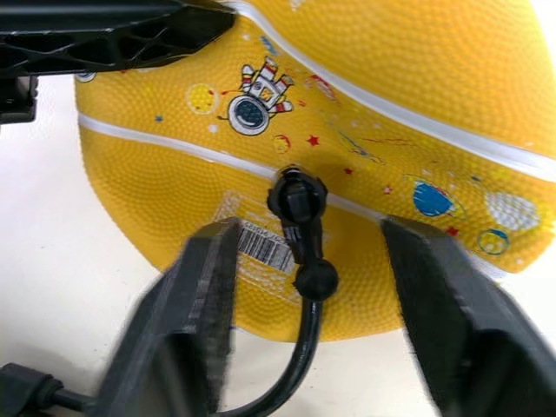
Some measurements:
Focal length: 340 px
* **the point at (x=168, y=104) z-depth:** 13.2 centimeters.
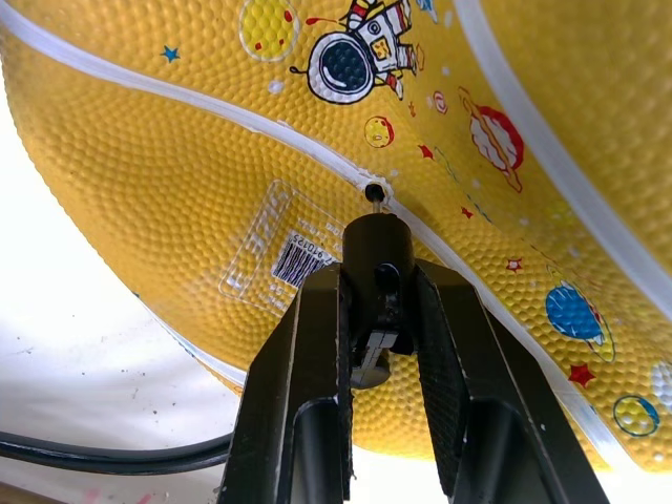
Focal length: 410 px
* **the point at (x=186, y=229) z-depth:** 10.0 centimeters.
